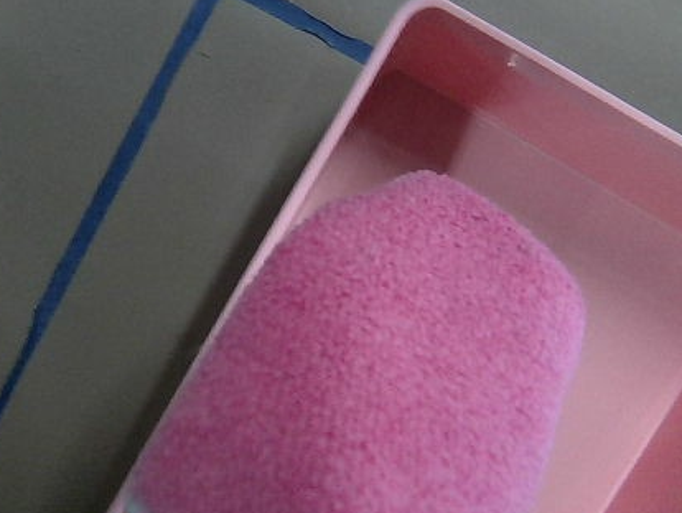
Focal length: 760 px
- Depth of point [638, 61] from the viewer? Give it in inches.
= 15.7
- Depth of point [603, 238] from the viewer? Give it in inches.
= 16.0
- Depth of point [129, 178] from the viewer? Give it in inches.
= 15.2
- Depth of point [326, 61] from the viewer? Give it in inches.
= 15.2
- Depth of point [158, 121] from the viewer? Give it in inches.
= 15.1
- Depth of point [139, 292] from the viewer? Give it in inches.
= 15.4
